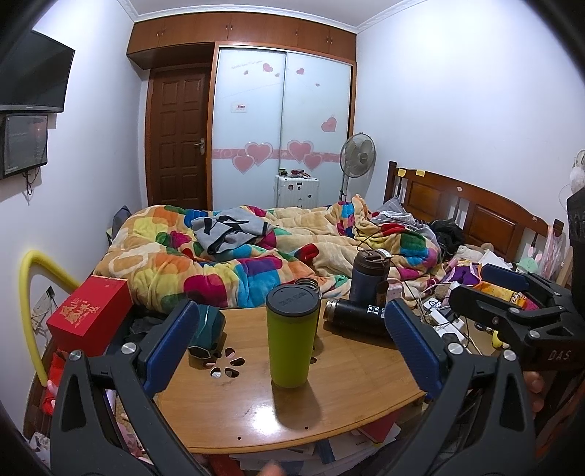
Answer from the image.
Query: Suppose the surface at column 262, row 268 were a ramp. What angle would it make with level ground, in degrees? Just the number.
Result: 18
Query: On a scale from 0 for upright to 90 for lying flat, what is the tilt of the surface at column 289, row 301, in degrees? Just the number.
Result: 88
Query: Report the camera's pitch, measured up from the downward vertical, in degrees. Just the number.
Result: 68
